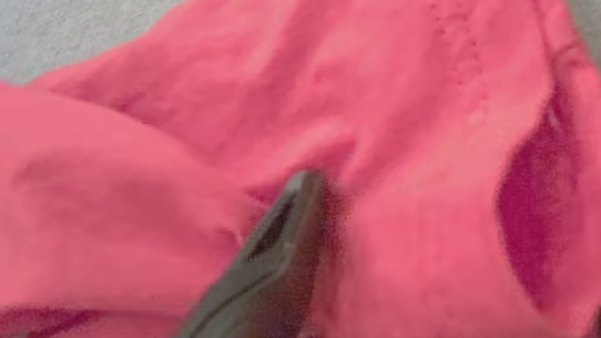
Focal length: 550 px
**Question:** I'm checking: the spot at [302, 155] further than 6 inches from the camera?
**Answer:** no

**Question:** I'm checking: the red cloth at [404, 65] further than 2 inches from the camera?
**Answer:** yes

**Question:** I'm checking: the spot at [102, 244] further than 10 inches from the camera?
**Answer:** no

**Question:** I'm checking: the spot at [197, 47] further than 13 inches from the camera?
**Answer:** no

**Question:** I'm checking: the spot at [48, 130] further than 10 inches from the camera?
**Answer:** no

**Question:** I'm checking: the spot at [580, 305] further than 4 inches from the camera?
**Answer:** no

**Question:** How far from the camera would you say the spot at [542, 92] is? I need it in inches. Tell me briefly.
**Answer:** Estimated at 3.2 inches.

